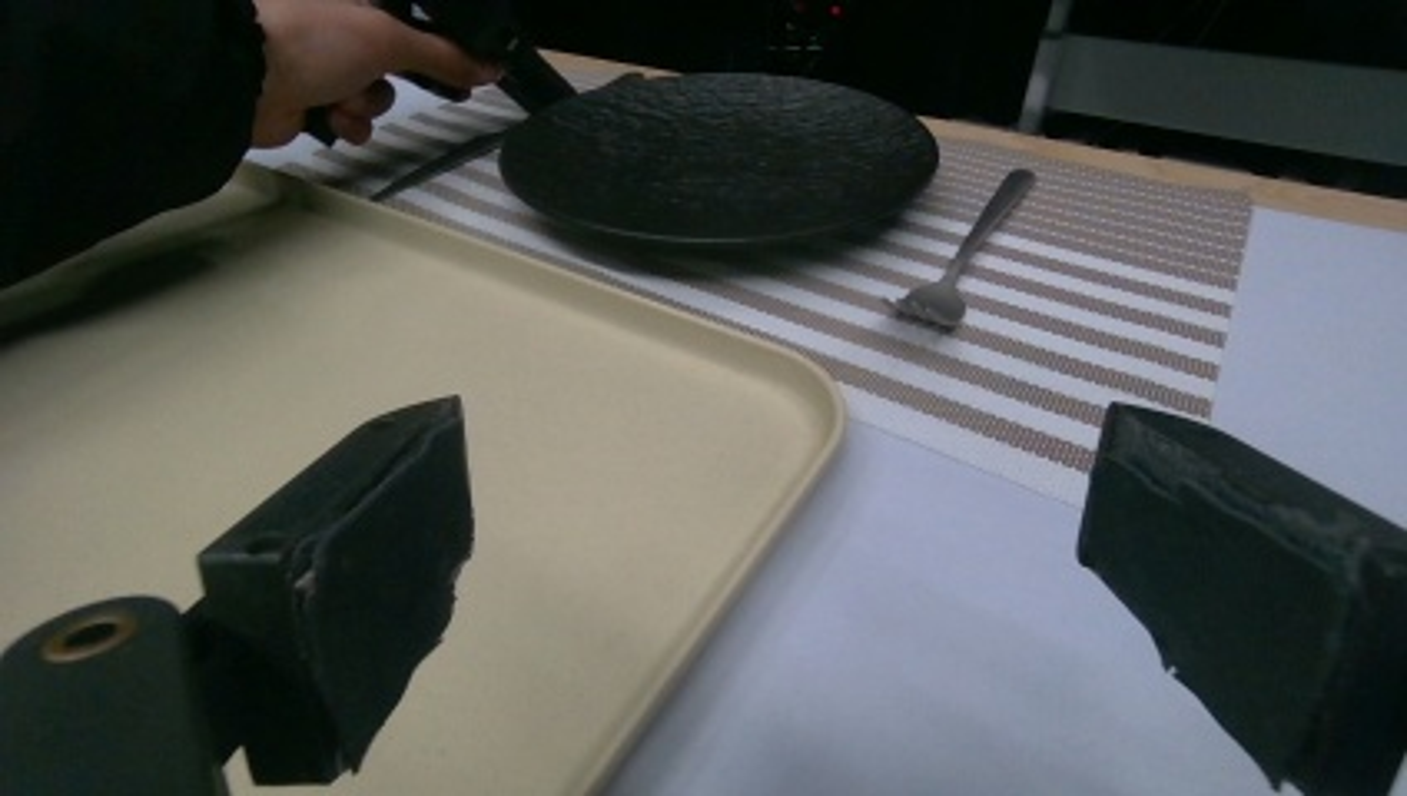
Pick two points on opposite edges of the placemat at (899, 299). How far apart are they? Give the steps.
Actual size ≈ 36.4 cm
Edges: (389, 201), (1220, 361)
Size in the image = sqrt((1220 - 389)^2 + (361 - 201)^2) = 846 px
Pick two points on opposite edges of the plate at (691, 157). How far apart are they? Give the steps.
Actual size ≈ 20.2 cm
Edges: (502, 159), (937, 159)
Size in the image = 937 - 502 = 435 px
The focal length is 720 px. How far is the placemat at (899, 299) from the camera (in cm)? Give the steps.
Depth = focal length * actual size / size in the image = 720 * 36.4 / 846 = 31.0 cm
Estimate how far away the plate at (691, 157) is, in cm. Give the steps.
Depth = focal length * actual size / size in the image = 720 * 20.2 / 435 = 33.4 cm
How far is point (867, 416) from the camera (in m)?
0.231
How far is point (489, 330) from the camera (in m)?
0.267
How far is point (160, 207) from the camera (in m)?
0.277
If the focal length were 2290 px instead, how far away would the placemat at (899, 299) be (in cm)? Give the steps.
Depth = focal length * actual size / size in the image = 2290 * 36.4 / 846 = 98.5 cm
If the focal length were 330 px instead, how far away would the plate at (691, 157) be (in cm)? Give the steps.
Depth = focal length * actual size / size in the image = 330 * 20.2 / 435 = 15.3 cm
